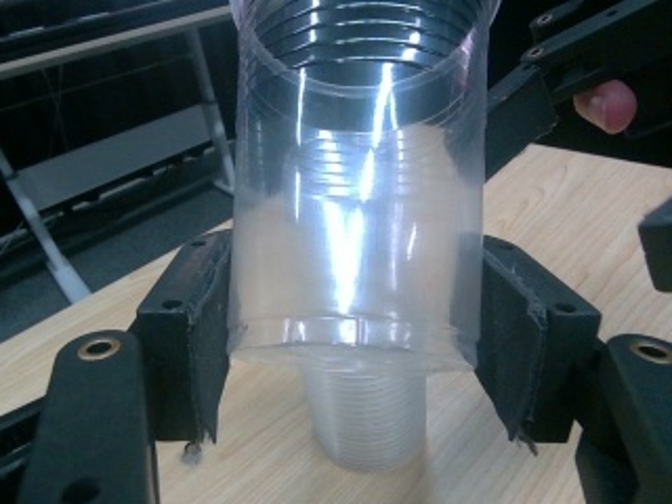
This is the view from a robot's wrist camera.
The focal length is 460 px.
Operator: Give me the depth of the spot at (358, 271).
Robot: About 77 mm.
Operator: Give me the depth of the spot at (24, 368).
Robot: About 365 mm.
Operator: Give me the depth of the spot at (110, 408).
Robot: About 56 mm.
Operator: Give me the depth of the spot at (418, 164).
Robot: About 81 mm.
